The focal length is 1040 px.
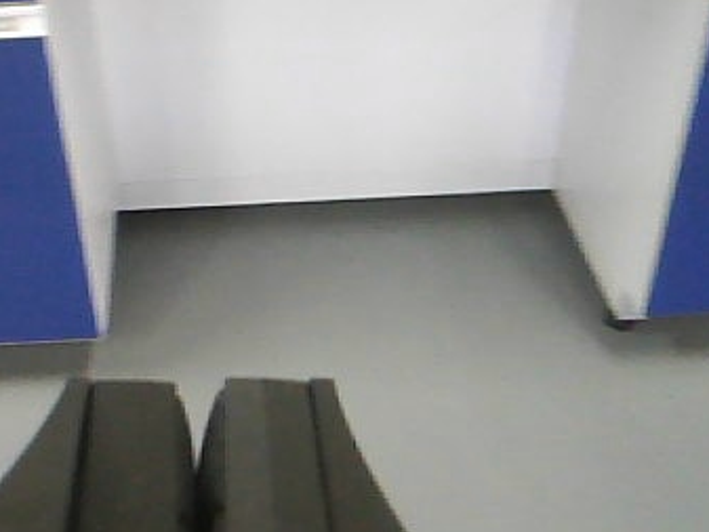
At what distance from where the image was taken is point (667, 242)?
48.17 inches

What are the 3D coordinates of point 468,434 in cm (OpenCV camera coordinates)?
(13.2, 19.9, 129.3)

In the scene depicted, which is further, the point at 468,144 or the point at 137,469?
the point at 468,144

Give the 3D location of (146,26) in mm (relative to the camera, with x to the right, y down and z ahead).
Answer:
(-261, -303, 1277)

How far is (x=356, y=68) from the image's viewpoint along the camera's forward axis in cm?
136.8

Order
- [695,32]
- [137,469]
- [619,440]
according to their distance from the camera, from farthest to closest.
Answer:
[619,440] → [695,32] → [137,469]

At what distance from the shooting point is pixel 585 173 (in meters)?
1.40

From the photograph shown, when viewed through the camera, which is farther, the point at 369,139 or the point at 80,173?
the point at 369,139

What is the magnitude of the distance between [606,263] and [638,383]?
155mm

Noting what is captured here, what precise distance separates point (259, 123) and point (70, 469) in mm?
1328

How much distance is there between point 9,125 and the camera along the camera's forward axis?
3.285 feet

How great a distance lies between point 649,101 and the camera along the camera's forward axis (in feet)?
3.85

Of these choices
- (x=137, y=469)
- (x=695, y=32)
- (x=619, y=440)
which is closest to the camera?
(x=137, y=469)

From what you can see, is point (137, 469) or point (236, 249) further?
point (236, 249)

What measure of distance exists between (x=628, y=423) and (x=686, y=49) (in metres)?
0.47

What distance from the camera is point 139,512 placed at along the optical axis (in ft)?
0.31

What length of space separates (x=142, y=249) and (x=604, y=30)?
692 millimetres

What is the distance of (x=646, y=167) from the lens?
1217 millimetres

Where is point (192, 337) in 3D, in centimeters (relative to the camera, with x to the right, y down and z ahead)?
(-21.1, 9.5, 135.6)

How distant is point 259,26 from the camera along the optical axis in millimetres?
1309

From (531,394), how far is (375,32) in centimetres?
49.1

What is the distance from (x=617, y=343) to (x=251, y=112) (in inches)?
21.99

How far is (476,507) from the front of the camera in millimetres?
1220
